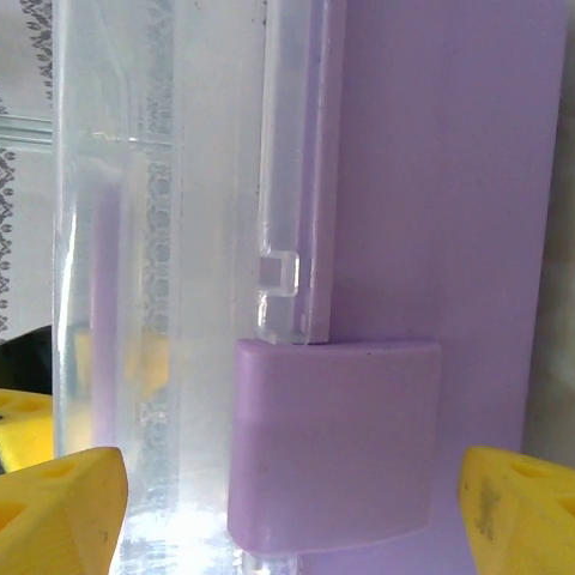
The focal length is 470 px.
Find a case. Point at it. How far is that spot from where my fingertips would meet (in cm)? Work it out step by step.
Where the fingertips would meet: pixel (293, 470), depth: about 9.3 cm
Case: pixel (307, 180), depth: about 9.5 cm
Ahead = object depth - fingertip depth = 9.5 - 9.3 = 0.2 cm
Right of the fingertips: about 0.3 cm
Down from the fingertips: about -5.8 cm
Distance = sqrt(ahead^2 + right^2 + down^2) = sqrt(0.2^2 + 0.3^2 + (-5.8)^2) = 5.8 cm
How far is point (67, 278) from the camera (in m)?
0.11
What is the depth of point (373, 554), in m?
0.11
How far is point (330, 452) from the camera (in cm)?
9.5
